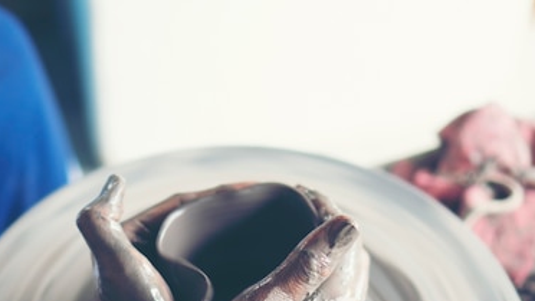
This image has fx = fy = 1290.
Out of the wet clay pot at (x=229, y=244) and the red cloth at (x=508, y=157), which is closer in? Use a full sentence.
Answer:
Of the wet clay pot at (x=229, y=244) and the red cloth at (x=508, y=157), the one in front from the camera's view is the wet clay pot.
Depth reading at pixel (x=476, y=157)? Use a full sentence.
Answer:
Measured from the camera, pixel (x=476, y=157) is 90.5 cm away.
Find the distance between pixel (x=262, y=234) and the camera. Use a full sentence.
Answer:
The distance between the lens and pixel (x=262, y=234) is 69.0 cm.
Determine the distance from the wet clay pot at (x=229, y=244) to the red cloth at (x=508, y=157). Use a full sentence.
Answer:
The wet clay pot at (x=229, y=244) and the red cloth at (x=508, y=157) are 30.8 cm apart.
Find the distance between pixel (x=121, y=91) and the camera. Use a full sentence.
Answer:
Looking through the camera, pixel (x=121, y=91) is about 99.7 cm away.
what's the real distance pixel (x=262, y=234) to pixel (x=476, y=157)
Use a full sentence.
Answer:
Measured point to point, pixel (x=262, y=234) and pixel (x=476, y=157) are 27.4 cm apart.
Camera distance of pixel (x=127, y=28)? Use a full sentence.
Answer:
From the viewpoint of this photo, pixel (x=127, y=28) is 94.3 cm away.
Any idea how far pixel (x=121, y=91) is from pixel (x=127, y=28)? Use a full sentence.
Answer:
The distance separating pixel (x=121, y=91) and pixel (x=127, y=28) is roughly 6.6 cm.
